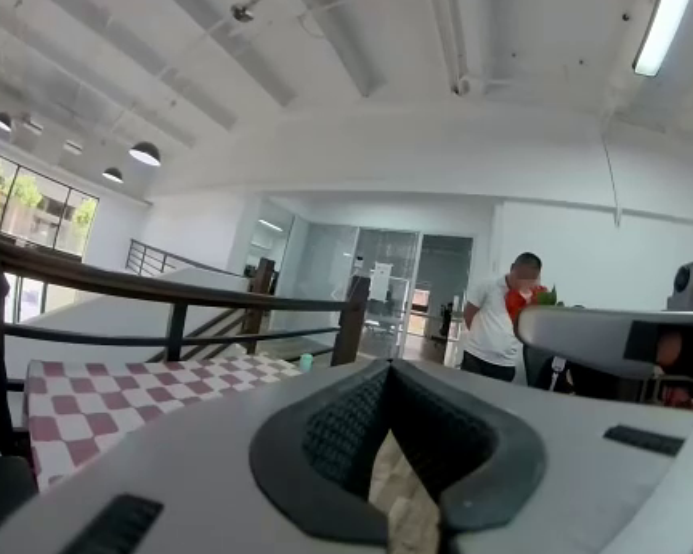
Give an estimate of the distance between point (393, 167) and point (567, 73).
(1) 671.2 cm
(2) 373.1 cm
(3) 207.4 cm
3
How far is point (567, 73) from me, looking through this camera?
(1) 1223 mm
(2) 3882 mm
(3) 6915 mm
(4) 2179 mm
1
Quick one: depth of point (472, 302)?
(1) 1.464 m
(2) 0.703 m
1
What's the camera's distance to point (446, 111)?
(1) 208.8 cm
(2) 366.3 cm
1
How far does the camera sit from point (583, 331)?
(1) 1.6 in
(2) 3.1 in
2
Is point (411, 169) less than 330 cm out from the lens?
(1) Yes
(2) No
1
